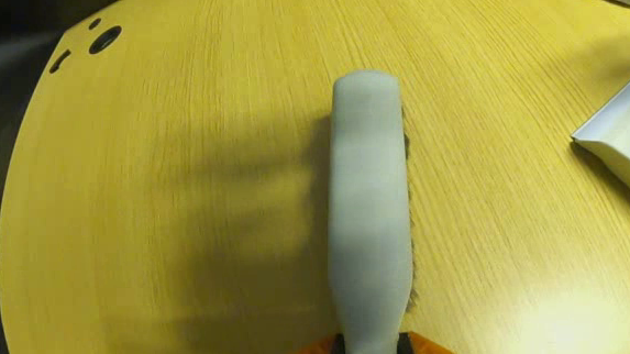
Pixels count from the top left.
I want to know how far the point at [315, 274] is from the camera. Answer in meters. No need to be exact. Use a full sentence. The image puts the point at [315, 274] at a depth of 0.18 metres.
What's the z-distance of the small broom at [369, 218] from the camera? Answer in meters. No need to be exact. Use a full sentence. Seen from the camera, the small broom at [369, 218] lies at a depth of 0.13 metres.
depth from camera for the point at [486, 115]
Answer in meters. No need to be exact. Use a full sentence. From where the picture was taken, the point at [486, 115] is about 0.19 metres away.
